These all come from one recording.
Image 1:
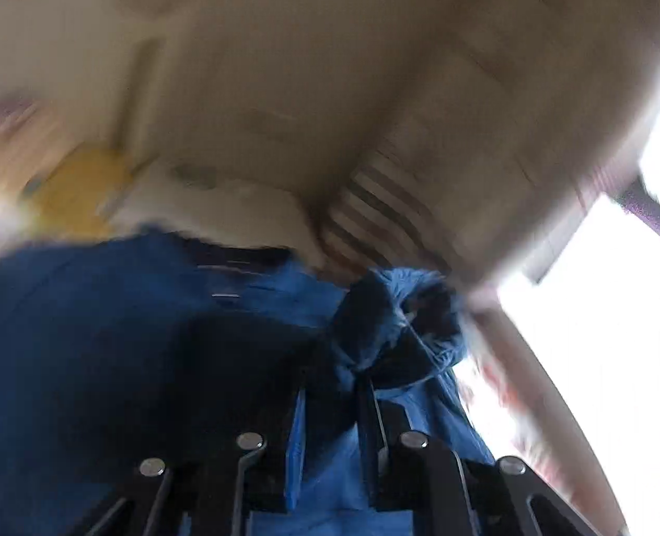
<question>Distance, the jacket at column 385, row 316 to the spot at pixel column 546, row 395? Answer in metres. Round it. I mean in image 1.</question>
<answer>0.51m</answer>
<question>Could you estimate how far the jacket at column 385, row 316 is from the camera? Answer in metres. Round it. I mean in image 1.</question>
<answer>0.10m</answer>
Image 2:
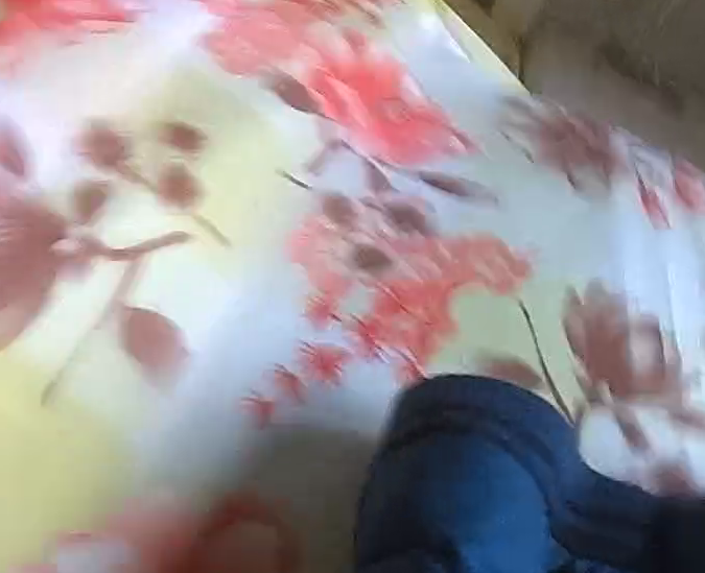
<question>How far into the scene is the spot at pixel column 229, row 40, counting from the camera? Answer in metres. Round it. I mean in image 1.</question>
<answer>0.72m</answer>
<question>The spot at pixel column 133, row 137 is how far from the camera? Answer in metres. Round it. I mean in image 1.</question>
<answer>0.78m</answer>
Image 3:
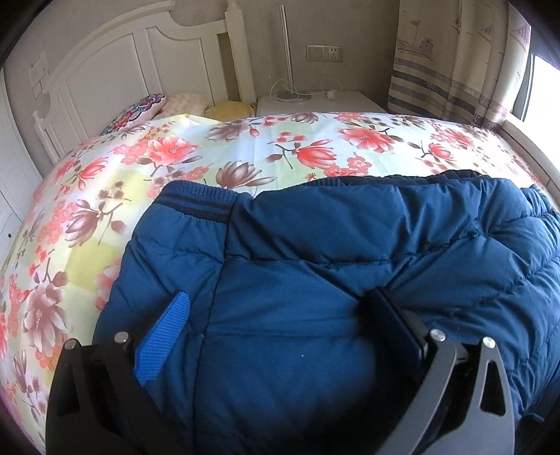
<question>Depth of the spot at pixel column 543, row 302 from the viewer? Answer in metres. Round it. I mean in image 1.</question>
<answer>0.86m</answer>
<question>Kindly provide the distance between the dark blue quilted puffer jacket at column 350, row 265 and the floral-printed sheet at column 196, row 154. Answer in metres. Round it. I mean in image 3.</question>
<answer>0.27m</answer>
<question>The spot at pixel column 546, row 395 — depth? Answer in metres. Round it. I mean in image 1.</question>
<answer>0.43m</answer>
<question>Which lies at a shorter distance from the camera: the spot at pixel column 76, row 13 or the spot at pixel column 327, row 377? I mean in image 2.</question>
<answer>the spot at pixel column 327, row 377</answer>
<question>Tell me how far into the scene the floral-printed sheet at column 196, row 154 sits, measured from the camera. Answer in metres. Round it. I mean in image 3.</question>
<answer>0.28m</answer>
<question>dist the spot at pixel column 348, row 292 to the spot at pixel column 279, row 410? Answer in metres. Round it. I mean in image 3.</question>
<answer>0.07m</answer>
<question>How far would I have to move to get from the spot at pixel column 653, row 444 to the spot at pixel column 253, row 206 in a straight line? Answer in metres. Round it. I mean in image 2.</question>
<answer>0.13m</answer>
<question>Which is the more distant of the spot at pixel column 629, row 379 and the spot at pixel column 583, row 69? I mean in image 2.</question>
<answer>the spot at pixel column 583, row 69</answer>
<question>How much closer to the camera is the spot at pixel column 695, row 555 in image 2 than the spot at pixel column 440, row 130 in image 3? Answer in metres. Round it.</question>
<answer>0.17m</answer>
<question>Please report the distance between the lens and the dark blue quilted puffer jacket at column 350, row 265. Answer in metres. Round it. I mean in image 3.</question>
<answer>0.11m</answer>
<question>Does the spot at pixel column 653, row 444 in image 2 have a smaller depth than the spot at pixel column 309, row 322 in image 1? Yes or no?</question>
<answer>yes</answer>
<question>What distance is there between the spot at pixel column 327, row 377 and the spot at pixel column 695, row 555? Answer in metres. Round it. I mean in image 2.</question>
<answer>0.10m</answer>
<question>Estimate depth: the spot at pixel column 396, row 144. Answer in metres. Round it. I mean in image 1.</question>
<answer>0.81m</answer>
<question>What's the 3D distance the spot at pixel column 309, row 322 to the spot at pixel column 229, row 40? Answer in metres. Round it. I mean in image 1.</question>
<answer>0.87m</answer>
